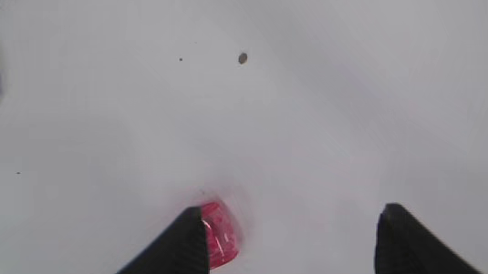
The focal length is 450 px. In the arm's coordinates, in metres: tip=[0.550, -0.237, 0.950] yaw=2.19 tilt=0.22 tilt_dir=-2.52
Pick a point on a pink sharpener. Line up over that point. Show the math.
Pink sharpener: pixel (220, 236)
Where the gripper would land: (284, 111)
Offset right in the picture ≈ -0.040 m
Offset up in the picture ≈ -0.075 m
Picture right, in the arm's axes = (cos(yaw), sin(yaw)) = (cos(2.19), sin(2.19)) = (-0.580, 0.814)
Picture up, in the arm's axes = (-sin(yaw), cos(yaw)) = (-0.814, -0.580)
Move = offset right × picture right + offset up × picture up = -0.040 × (-0.580, 0.814) + (-0.075) × (-0.814, -0.580) = (0.084, 0.011) m
Target = tip + move = (0.550, -0.237) + (0.084, 0.011) = (0.634, -0.226) m
Length of the move = √(0.084² + 0.011²) = 0.085 m
Already lined up (within 0.02 m)? 0.085 ≥ 0.02, so no
